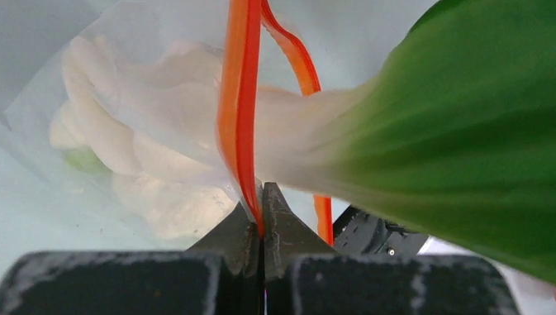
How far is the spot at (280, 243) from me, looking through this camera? About 3.3 in.
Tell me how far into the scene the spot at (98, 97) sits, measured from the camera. About 12.0 in.
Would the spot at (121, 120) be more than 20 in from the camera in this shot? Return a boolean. False
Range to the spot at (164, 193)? About 13.2 in.
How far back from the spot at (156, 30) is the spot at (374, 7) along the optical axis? About 5.7 in.
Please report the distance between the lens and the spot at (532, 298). About 25.7 in.
